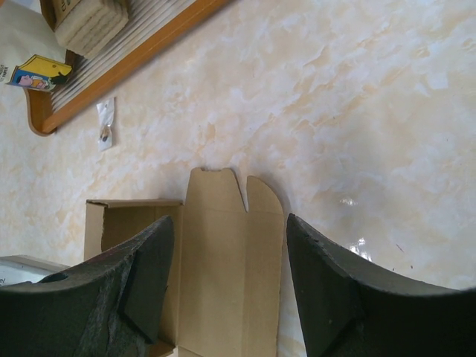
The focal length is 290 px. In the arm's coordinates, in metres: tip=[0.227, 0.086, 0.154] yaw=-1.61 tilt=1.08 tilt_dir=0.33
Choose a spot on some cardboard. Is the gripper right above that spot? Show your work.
Cardboard: pixel (220, 312)
Where the gripper would land: (318, 215)
Offset right in the image ~ -0.112 m
Offset up in the image ~ -0.110 m
Image right, in the arm's axes = (cos(yaw), sin(yaw)) = (cos(-1.61), sin(-1.61)) = (-0.039, -0.999)
Image up, in the arm's axes = (-sin(yaw), cos(yaw)) = (0.999, -0.039)
Move = offset right * image right + offset up * image up = -0.112 * (-0.039, -0.999) + (-0.110) * (0.999, -0.039) = (-0.106, 0.116) m
Target = tip + move = (0.227, 0.086) + (-0.106, 0.116) = (0.121, 0.202) m
Length of the move = sqrt((-0.106)**2 + 0.116**2) = 0.157 m
Lined up (within 0.02 m)? 0.157 >= 0.02, so no
